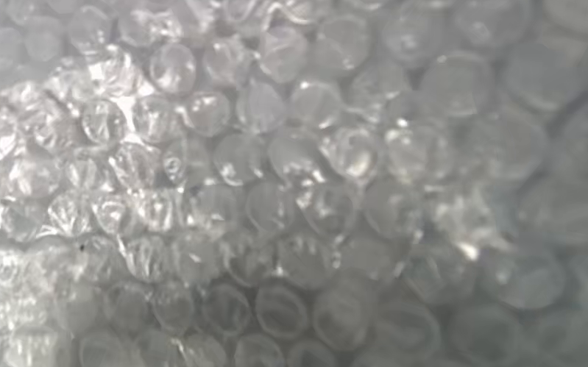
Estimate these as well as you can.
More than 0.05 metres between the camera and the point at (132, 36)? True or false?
True
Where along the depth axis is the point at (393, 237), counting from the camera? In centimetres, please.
About 10.0 centimetres
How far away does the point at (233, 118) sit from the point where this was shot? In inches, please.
About 3.9 inches
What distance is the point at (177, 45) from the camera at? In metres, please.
About 0.098 metres
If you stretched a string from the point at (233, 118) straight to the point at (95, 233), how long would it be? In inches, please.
About 1.5 inches
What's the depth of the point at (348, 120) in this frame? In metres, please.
About 0.100 metres
